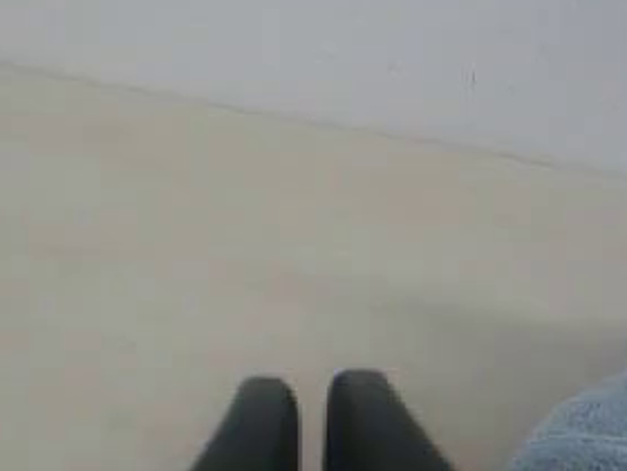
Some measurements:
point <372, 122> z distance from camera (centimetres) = 69.3
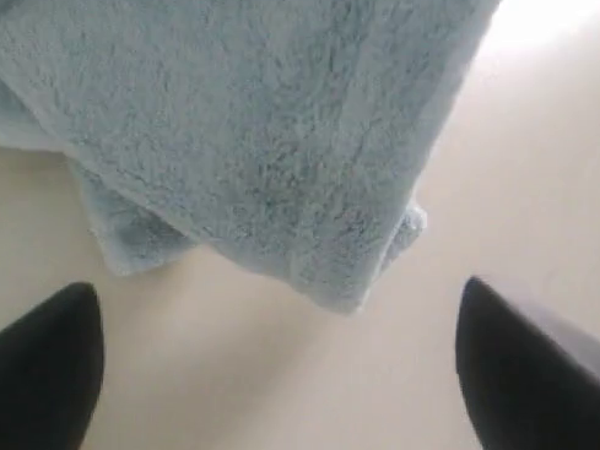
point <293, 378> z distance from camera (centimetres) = 20.2
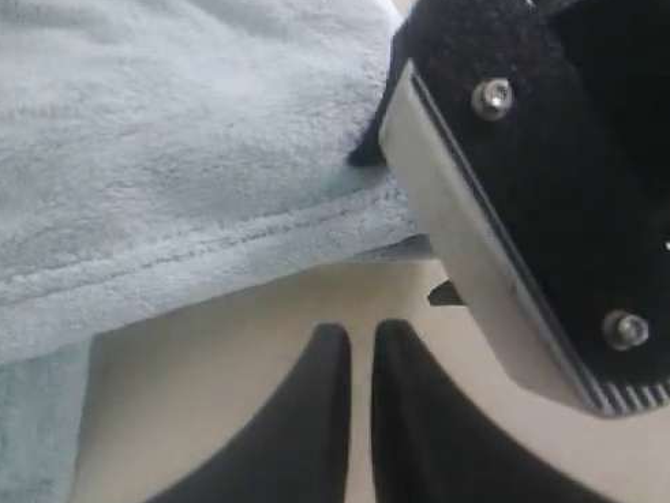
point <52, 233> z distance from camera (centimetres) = 19.4
